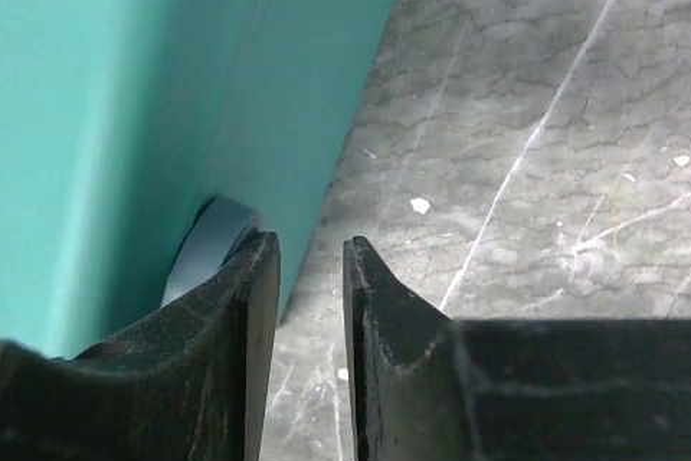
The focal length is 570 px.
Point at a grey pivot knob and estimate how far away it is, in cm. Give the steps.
Location: (213, 232)
Opposite edges: (167, 278), (245, 204)
Size in pixels = √((245 - 167)² + (278 - 204)²) = 108 px
Actual size ≈ 2.4 cm
Depth = focal length × actual size / size in pixels = 570 × 2.4 / 108 = 12.7 cm
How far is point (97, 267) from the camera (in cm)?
10.6
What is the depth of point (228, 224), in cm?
12.9
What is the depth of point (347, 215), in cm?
25.3
